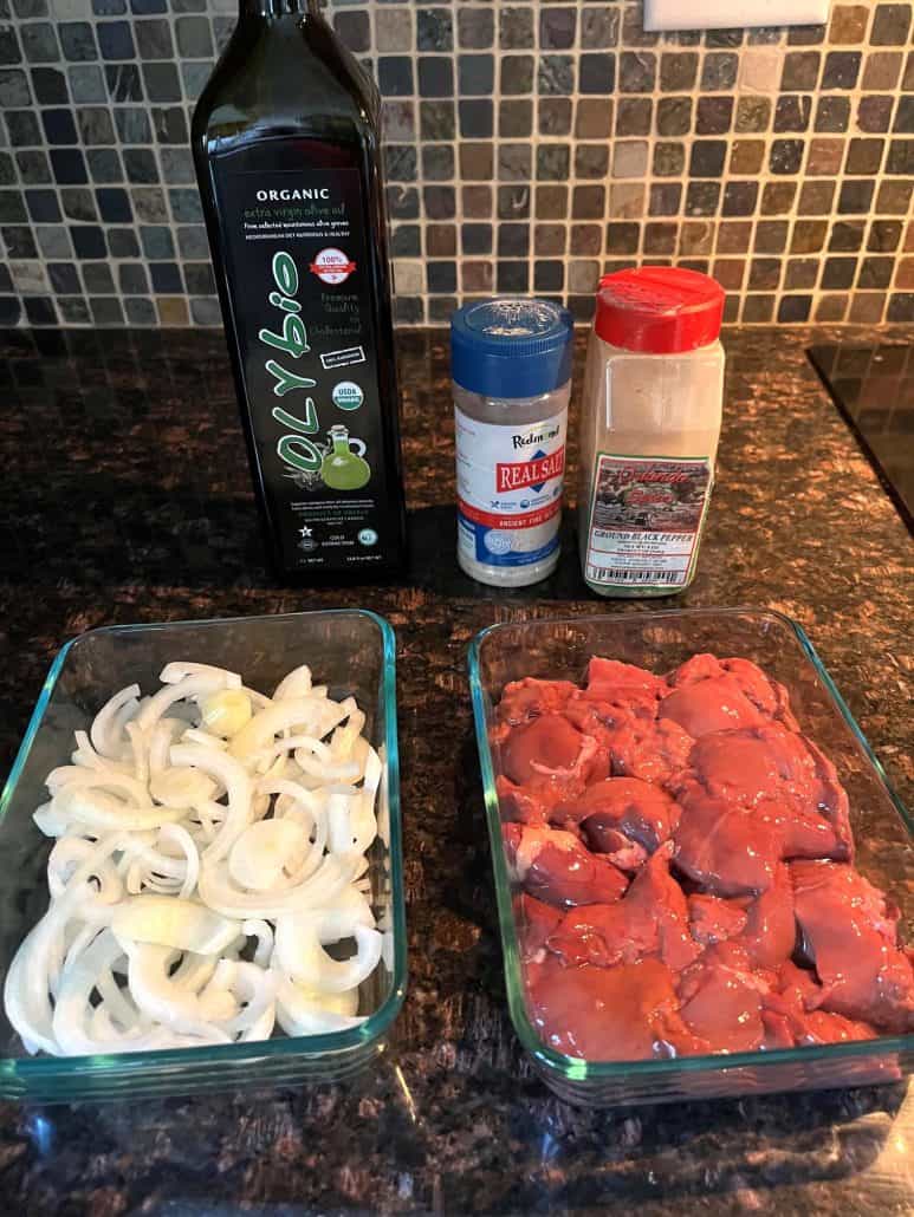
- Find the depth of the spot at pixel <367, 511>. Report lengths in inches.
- Its depth is about 28.2 in.
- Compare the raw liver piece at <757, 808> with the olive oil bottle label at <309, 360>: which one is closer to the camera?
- Should be the raw liver piece.
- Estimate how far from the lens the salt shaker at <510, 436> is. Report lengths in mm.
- I'd say 670 mm.
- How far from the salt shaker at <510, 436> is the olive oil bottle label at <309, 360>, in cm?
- 10.4 cm
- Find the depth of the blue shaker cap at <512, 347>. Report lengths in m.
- I'd estimate 0.643 m.
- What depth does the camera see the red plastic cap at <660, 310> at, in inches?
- I'd say 24.8 in.
